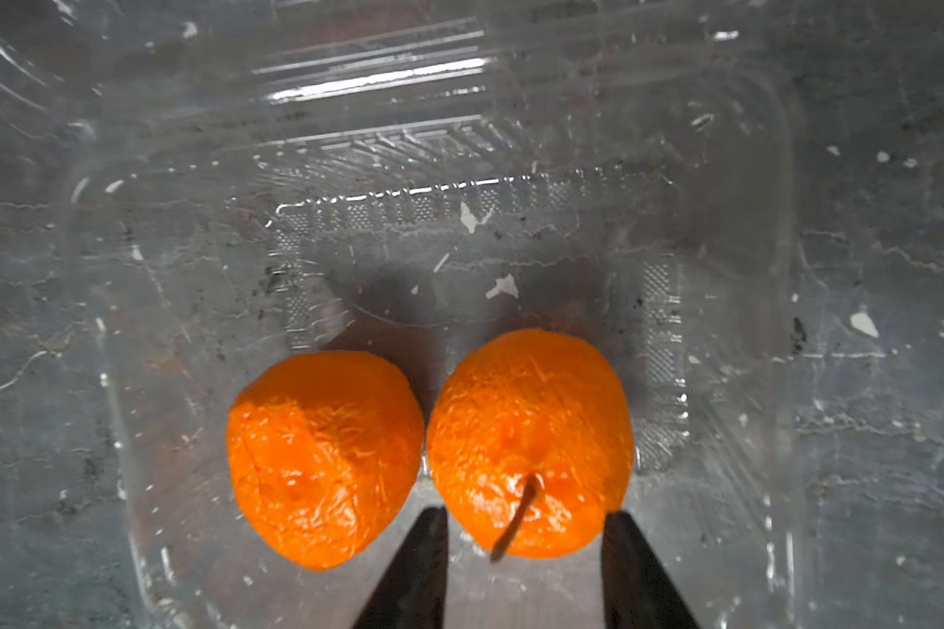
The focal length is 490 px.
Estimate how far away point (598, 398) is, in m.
0.13
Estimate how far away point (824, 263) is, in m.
0.15
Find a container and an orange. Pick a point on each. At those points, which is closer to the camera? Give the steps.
Container: at (384, 41), depth ≈ 15.5 cm
Orange: at (326, 426), depth ≈ 13.3 cm
Compare the depths: 13.3 < 15.5
Closer: orange
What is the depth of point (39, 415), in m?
0.20
